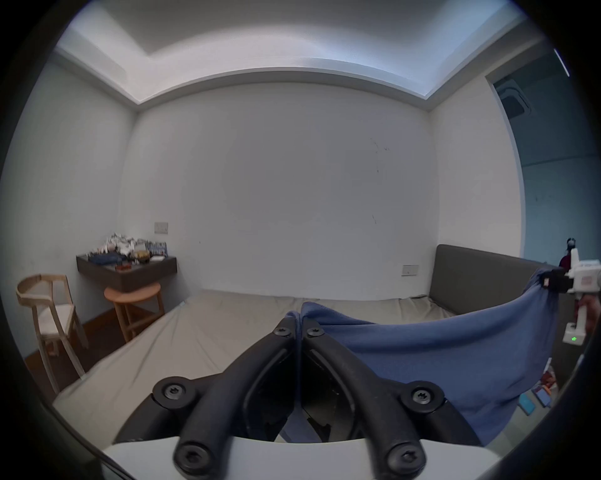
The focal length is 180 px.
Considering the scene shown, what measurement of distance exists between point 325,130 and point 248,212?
34.86 inches

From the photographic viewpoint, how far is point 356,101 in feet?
3.962

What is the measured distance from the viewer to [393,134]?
4.046 feet

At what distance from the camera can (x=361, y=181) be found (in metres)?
1.267

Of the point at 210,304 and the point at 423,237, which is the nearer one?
the point at 210,304

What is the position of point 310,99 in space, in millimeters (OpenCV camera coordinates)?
(79, -1209, 1203)

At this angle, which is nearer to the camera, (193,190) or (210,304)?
(210,304)

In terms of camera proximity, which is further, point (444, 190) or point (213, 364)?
point (444, 190)

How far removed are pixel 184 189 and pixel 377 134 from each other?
1.685 m

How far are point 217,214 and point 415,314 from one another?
166.7 centimetres

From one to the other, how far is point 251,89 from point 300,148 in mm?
801

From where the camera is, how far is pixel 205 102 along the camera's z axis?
1180 mm

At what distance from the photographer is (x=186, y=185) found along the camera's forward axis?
4.102 ft

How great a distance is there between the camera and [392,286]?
1339 millimetres

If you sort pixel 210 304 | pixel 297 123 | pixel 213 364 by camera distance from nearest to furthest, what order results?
1. pixel 213 364
2. pixel 210 304
3. pixel 297 123

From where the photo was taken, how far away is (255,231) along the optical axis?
4.237 feet

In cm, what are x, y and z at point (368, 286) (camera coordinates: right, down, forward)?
(54.1, 36.8, 133.5)

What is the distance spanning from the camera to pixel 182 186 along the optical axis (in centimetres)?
125.0

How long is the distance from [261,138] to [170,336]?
144.5 centimetres

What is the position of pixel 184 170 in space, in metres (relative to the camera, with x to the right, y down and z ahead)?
(-0.989, -0.605, 1.236)

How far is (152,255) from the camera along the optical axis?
46.25 inches

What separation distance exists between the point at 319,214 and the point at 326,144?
0.559 metres

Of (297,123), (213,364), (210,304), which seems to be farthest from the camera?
(297,123)
